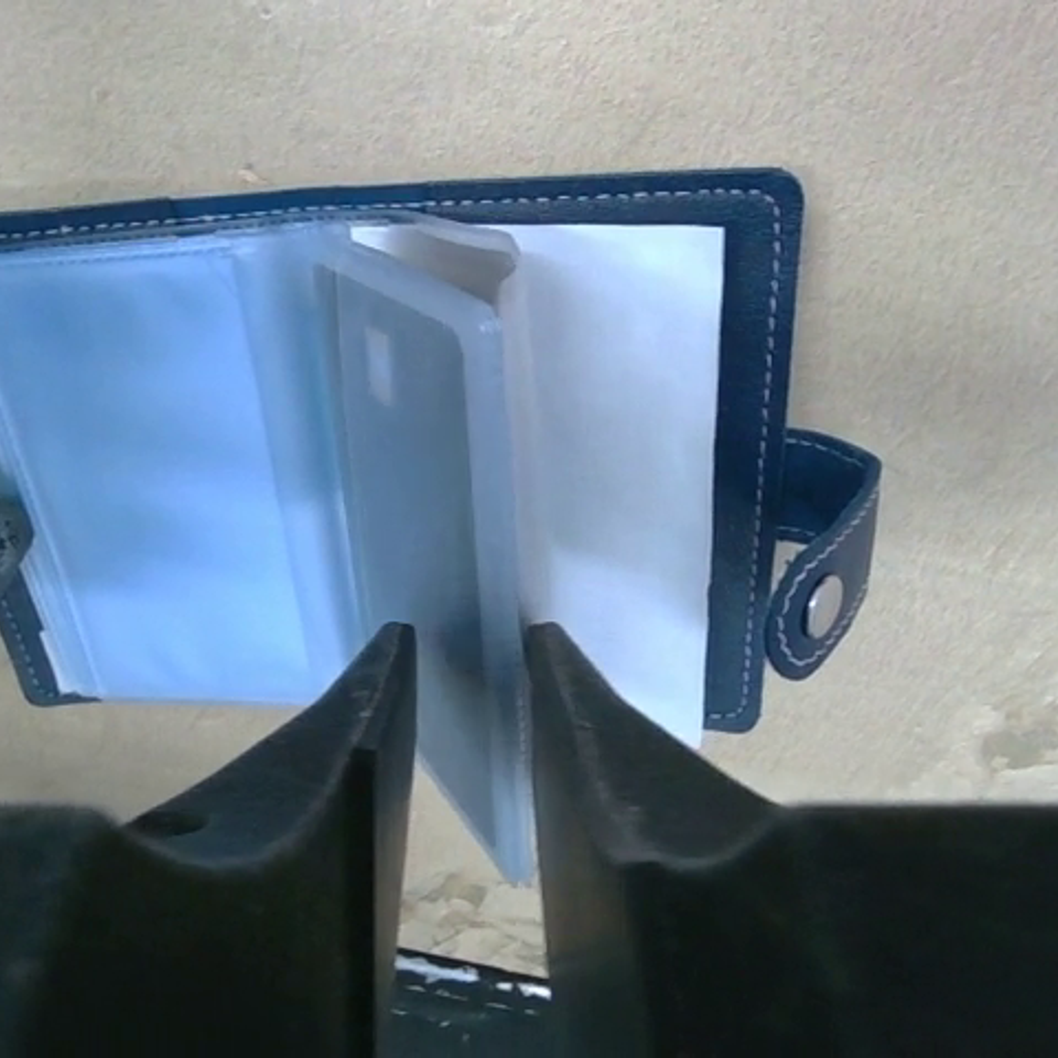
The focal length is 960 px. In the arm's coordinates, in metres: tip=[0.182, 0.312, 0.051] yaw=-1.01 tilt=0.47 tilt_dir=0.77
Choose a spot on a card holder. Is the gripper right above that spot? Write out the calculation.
Card holder: at (342, 408)
Going straight down, the gripper lands at: (470, 642)
Offset right in the picture ~ -0.025 m
Offset up in the picture ~ 0.028 m
Picture right, in the arm's axes = (cos(yaw), sin(yaw)) = (cos(-1.01), sin(-1.01)) = (0.532, -0.847)
Picture up, in the arm's axes = (-sin(yaw), cos(yaw)) = (0.847, 0.532)
Move = offset right * picture right + offset up * picture up = -0.025 * (0.532, -0.847) + 0.028 * (0.847, 0.532) = (0.010, 0.036) m
Goal = tip + move = (0.182, 0.312) + (0.010, 0.036) = (0.192, 0.348) m
Distance to move = sqrt(0.010**2 + 0.036**2) = 0.037 m
Lined up (within 0.02 m)? 0.037 >= 0.02, so no
